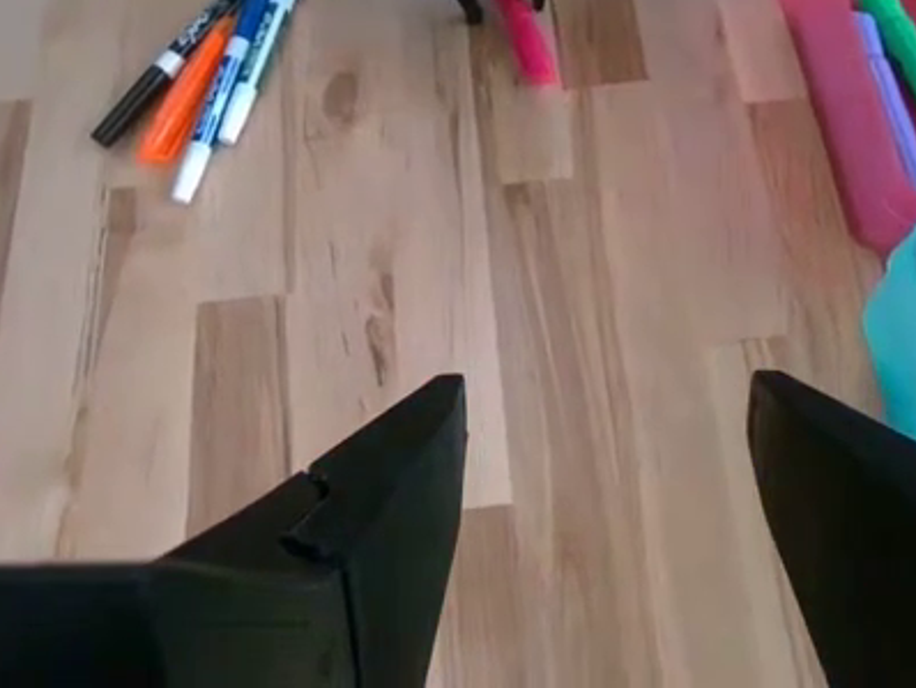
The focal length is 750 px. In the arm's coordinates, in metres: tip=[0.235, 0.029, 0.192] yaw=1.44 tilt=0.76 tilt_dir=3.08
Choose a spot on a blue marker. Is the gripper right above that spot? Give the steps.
Blue marker: at (217, 102)
Where the gripper would land: (604, 515)
Gap right in the image ≈ -0.182 m
Gap up in the image ≈ 0.188 m
Image right, in the arm's axes = (cos(yaw), sin(yaw)) = (cos(1.44), sin(1.44)) = (0.130, 0.991)
Image up, in the arm's axes = (-sin(yaw), cos(yaw)) = (-0.991, 0.130)
Move = gap right · image right + gap up · image up = -0.182 · (0.130, 0.991) + 0.188 · (-0.991, 0.130) = (-0.210, -0.156) m
Goal = tip + move = (0.235, 0.029) + (-0.210, -0.156) = (0.025, -0.127) m
Length of the move = √((-0.210)² + (-0.156)²) = 0.262 m
Lined up (within 0.02 m)? 0.262 ≥ 0.02, so no
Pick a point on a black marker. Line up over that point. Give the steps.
Black marker: at (159, 74)
Where the gripper would land: (604, 515)
Gap right in the image ≈ -0.212 m
Gap up in the image ≈ 0.203 m
Image right, in the arm's axes = (cos(yaw), sin(yaw)) = (cos(1.44), sin(1.44)) = (0.130, 0.991)
Image up, in the arm's axes = (-sin(yaw), cos(yaw)) = (-0.991, 0.130)
Move = gap right · image right + gap up · image up = -0.212 · (0.130, 0.991) + 0.203 · (-0.991, 0.130) = (-0.229, -0.184) m
Goal = tip + move = (0.235, 0.029) + (-0.229, -0.184) = (0.006, -0.155) m
Length of the move = √((-0.229)² + (-0.184)²) = 0.294 m
Already lined up (within 0.02 m)? 0.294 ≥ 0.02, so no
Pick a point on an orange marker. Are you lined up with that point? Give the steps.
Orange marker: at (171, 125)
Where the gripper would land: (604, 515)
Gap right in the image ≈ -0.201 m
Gap up in the image ≈ 0.174 m
Image right, in the arm's axes = (cos(yaw), sin(yaw)) = (cos(1.44), sin(1.44)) = (0.130, 0.991)
Image up, in the arm's axes = (-sin(yaw), cos(yaw)) = (-0.991, 0.130)
Move = gap right · image right + gap up · image up = -0.201 · (0.130, 0.991) + 0.174 · (-0.991, 0.130) = (-0.199, -0.177) m
Goal = tip + move = (0.235, 0.029) + (-0.199, -0.177) = (0.036, -0.148) m
Length of the move = √((-0.199)² + (-0.177)²) = 0.266 m
Lined up (within 0.02 m)? 0.266 ≥ 0.02, so no
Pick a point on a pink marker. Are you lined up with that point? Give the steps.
Pink marker: at (535, 54)
Where the gripper would land: (604, 515)
Gap right in the image ≈ -0.030 m
Gap up in the image ≈ 0.220 m
Image right, in the arm's axes = (cos(yaw), sin(yaw)) = (cos(1.44), sin(1.44)) = (0.130, 0.991)
Image up, in the arm's axes = (-sin(yaw), cos(yaw)) = (-0.991, 0.130)
Move = gap right · image right + gap up · image up = -0.030 · (0.130, 0.991) + 0.220 · (-0.991, 0.130) = (-0.222, -0.001) m
Goal = tip + move = (0.235, 0.029) + (-0.222, -0.001) = (0.013, 0.028) m
Length of the move = √((-0.222)² + (-0.001)²) = 0.222 m
Lined up (within 0.02 m)? 0.222 ≥ 0.02, so no
